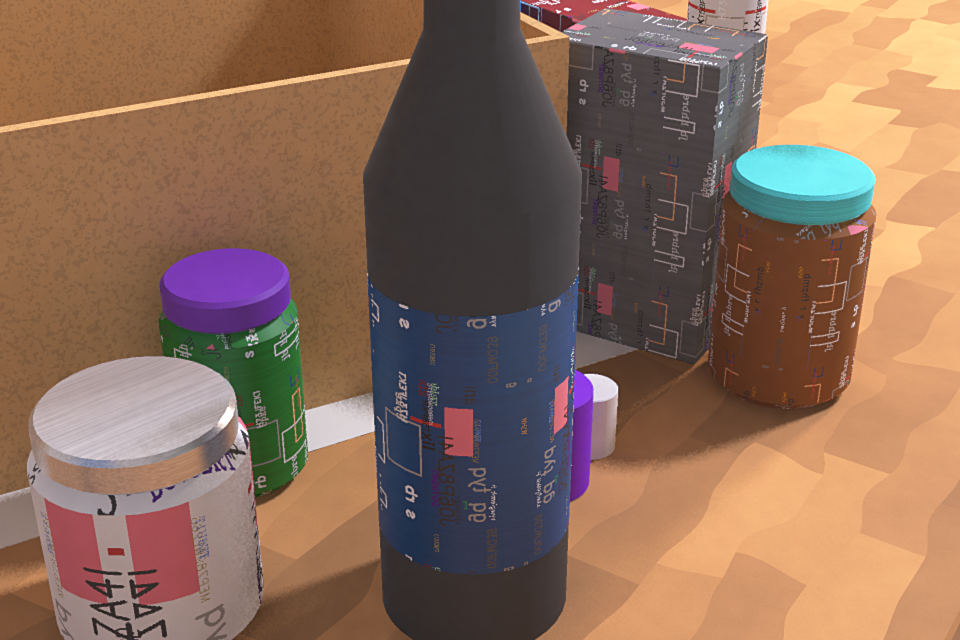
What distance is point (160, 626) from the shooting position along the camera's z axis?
501 mm

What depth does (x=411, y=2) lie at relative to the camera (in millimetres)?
791

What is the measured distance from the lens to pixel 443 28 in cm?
42.9

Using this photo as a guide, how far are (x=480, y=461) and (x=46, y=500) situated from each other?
0.513ft

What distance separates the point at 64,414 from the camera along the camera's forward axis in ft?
1.624

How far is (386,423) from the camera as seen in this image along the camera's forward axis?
0.492 metres

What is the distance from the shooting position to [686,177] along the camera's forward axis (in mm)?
669

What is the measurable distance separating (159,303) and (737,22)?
1.518ft

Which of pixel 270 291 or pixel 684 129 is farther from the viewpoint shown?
pixel 684 129

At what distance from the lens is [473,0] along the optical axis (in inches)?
16.63

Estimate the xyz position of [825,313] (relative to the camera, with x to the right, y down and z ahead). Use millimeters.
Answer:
(166, -3, 646)

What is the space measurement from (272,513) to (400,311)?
181 millimetres

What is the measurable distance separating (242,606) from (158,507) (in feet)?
0.223

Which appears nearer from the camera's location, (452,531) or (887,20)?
(452,531)

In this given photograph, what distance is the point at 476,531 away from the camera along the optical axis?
1.623ft

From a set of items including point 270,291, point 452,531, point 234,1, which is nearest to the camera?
point 452,531

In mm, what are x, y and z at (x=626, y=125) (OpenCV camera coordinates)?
(73, -97, 674)

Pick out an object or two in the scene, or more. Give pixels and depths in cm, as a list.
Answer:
- box (656, 170): 67.6 cm
